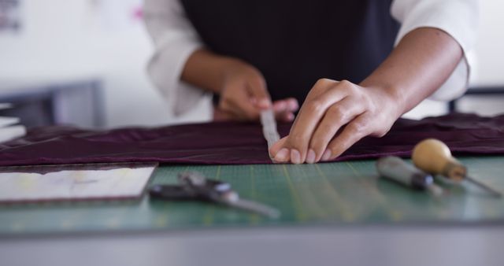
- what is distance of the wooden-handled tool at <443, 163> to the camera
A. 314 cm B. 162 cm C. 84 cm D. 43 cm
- C
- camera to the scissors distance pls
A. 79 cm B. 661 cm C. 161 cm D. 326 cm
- A
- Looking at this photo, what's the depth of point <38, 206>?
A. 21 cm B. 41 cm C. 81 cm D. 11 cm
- C
